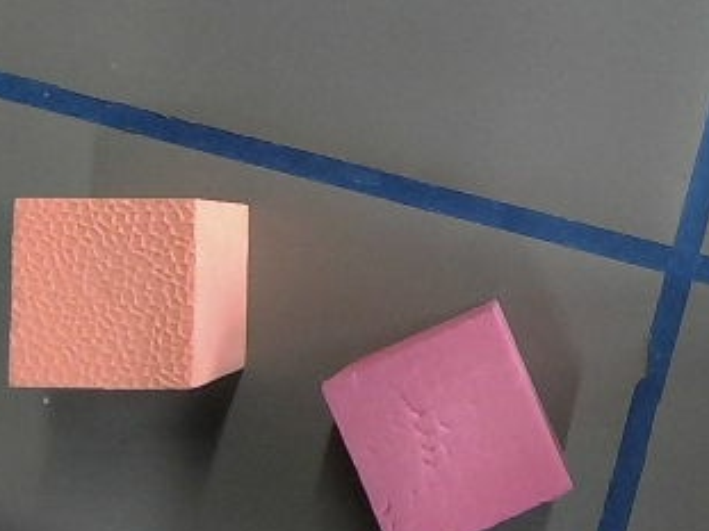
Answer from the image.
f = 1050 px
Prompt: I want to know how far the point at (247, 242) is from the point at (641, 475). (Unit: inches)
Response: roughly 6.6 in

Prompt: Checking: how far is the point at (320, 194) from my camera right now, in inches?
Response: It's roughly 15.4 in from the lens.

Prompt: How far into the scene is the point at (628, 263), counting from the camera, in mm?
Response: It's roughly 375 mm from the lens.

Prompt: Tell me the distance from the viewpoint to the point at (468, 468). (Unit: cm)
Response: Close to 32.9 cm.

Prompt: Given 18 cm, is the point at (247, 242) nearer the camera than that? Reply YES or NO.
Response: NO.

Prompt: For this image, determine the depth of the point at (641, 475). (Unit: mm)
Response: Somewhere near 377 mm.

